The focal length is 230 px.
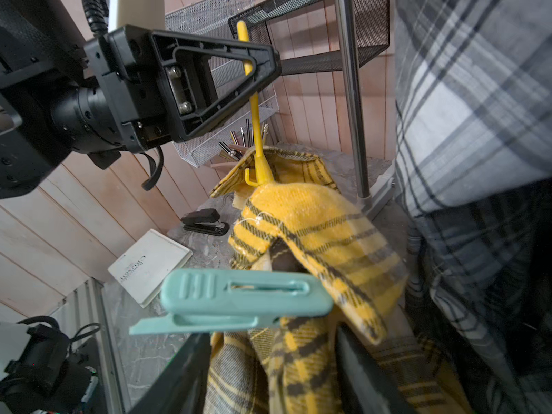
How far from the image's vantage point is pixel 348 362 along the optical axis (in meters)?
0.08

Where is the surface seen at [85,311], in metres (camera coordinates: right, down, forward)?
(-0.473, 0.242, 0.570)

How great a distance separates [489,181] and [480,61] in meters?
0.04

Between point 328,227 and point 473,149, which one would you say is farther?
point 328,227

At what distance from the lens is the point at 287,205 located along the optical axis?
106mm

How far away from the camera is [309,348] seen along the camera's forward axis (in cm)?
7.7

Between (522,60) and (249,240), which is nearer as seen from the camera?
(522,60)

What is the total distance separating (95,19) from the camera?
16.1 cm

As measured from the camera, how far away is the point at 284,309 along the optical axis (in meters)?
0.08

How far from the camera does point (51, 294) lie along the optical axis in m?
0.62

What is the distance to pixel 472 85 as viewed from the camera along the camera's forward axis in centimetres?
7.4

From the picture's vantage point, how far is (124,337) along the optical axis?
18.87 inches

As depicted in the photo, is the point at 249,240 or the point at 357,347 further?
the point at 249,240

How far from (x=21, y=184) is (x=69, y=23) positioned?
0.443 feet

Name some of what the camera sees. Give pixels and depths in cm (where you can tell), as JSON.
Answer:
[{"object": "white booklet", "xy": [149, 265], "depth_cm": 59.5}, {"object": "pale teal clothespin", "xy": [242, 301]}]

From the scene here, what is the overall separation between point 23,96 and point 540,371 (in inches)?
17.66

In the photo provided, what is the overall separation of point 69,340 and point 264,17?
26.06 inches

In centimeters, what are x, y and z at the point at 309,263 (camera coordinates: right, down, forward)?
(1.3, 2.0, 8.9)
